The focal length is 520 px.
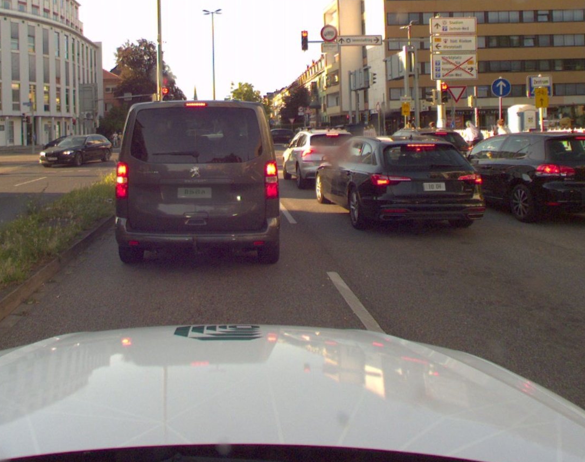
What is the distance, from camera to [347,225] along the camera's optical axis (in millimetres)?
8695

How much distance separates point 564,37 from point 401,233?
65.8m

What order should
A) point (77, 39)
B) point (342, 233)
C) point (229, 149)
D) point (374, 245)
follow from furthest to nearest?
point (77, 39)
point (342, 233)
point (374, 245)
point (229, 149)

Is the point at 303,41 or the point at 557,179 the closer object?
the point at 557,179

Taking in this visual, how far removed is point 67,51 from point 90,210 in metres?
66.6

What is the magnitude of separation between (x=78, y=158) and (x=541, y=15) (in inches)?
2376

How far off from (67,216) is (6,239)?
2084 mm

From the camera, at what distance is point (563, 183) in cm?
875

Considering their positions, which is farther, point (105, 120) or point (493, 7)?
point (105, 120)

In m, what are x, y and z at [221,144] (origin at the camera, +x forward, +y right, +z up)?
(5.52, -0.79, 0.92)

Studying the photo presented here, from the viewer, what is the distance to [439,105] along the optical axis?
61.0 metres

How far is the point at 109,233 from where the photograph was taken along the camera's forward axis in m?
7.78

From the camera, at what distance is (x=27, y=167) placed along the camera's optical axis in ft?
78.2

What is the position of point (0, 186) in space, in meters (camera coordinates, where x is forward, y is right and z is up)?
(15.17, -9.16, 1.26)

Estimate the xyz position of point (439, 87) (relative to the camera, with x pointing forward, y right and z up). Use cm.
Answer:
(6069, 1626, 1619)

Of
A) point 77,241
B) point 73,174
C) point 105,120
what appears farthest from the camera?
point 105,120

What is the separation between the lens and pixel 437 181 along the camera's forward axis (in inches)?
305

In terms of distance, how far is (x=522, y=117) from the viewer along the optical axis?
29631mm

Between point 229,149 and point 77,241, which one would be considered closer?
point 229,149

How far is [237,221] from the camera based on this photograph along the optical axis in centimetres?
564

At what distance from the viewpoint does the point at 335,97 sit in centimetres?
7290

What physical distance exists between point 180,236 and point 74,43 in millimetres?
72033

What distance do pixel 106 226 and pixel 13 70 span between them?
58285mm
